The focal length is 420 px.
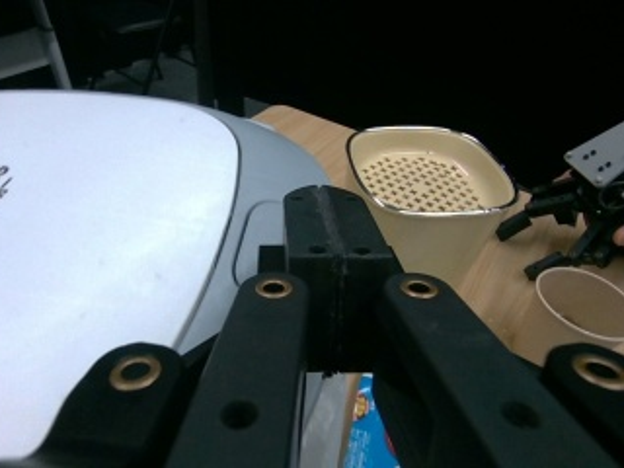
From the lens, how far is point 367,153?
43.5 cm

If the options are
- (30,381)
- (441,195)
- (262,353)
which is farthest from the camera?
(441,195)

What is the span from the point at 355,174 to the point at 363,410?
0.640ft

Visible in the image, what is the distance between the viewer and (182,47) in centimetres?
221.6

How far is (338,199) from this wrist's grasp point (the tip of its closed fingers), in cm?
1.7

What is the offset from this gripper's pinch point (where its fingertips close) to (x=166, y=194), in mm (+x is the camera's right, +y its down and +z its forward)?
(-53, -16, 29)

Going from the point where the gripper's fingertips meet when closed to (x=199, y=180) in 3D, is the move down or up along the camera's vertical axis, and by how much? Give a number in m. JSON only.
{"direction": "up", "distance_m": 0.021}

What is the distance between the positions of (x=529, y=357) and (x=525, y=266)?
0.467 ft

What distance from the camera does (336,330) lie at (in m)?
0.090

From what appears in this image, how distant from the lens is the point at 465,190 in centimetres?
41.1

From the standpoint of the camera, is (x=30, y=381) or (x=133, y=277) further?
(x=133, y=277)

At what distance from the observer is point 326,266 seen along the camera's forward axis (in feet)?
0.289

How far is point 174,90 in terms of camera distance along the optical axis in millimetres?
2113

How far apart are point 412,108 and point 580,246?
718 millimetres

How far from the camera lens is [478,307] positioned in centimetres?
44.1

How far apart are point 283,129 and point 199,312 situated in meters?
0.611

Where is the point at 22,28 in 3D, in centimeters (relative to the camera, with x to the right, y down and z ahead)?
(-126.6, -90.1, 177.4)

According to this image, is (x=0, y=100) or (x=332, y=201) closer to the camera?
(x=332, y=201)

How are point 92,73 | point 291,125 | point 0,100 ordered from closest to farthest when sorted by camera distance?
1. point 0,100
2. point 291,125
3. point 92,73

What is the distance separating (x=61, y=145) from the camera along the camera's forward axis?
15.6 centimetres

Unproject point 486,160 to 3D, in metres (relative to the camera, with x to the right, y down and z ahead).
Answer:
(0.167, -0.070, 0.415)

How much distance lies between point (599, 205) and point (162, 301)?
472 millimetres

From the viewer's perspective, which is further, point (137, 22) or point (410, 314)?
point (137, 22)

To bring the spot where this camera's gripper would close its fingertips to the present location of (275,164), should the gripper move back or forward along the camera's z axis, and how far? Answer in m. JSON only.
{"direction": "forward", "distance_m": 0.051}

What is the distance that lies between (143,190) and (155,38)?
2.373 m

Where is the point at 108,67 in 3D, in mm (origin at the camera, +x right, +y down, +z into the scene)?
(-1064, -871, 2147)

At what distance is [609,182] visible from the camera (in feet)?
1.363
